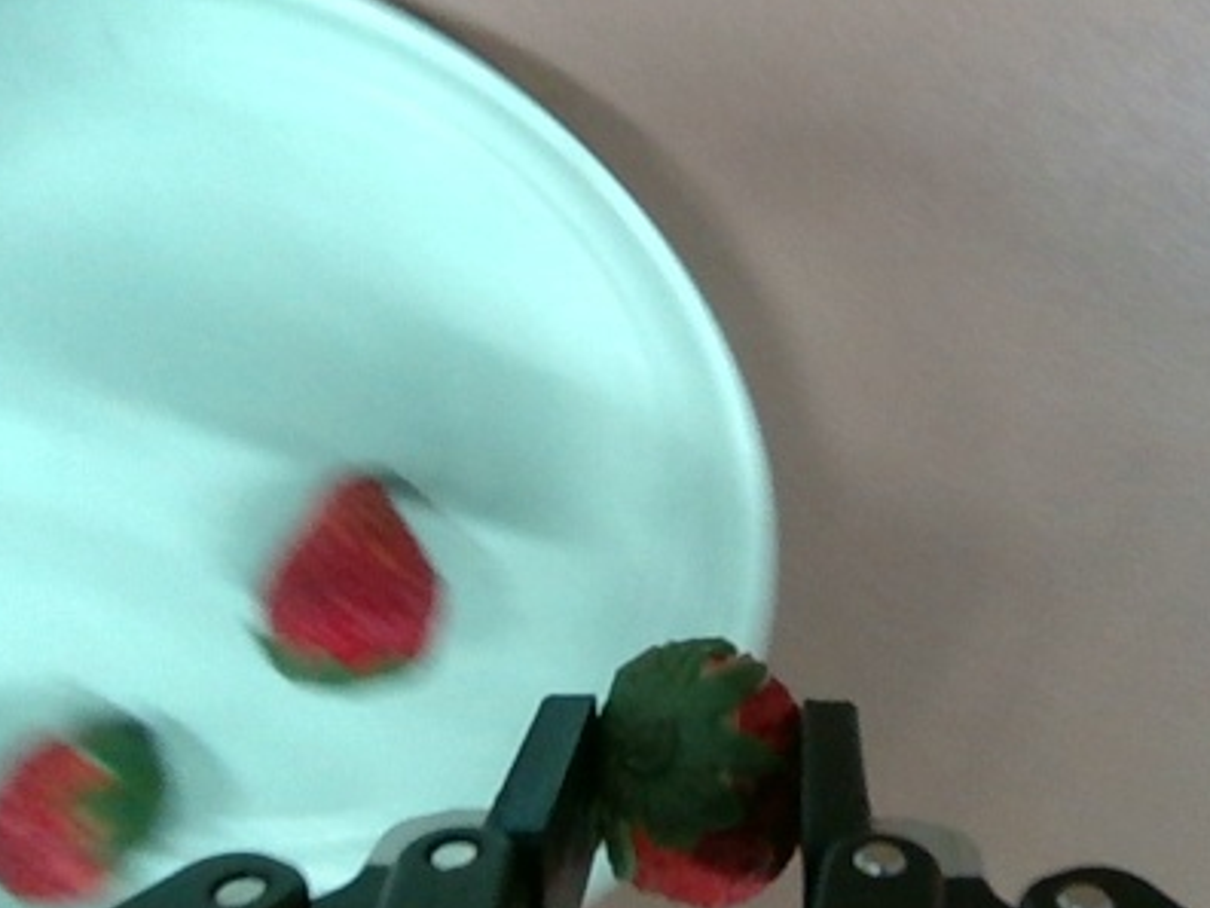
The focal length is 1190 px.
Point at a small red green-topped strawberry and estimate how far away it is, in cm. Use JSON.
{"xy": [77, 796], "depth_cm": 21.5}
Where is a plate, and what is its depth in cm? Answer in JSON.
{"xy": [166, 236], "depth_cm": 19.6}
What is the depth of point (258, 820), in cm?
24.0
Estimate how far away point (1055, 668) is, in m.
0.249
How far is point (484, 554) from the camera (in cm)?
22.2
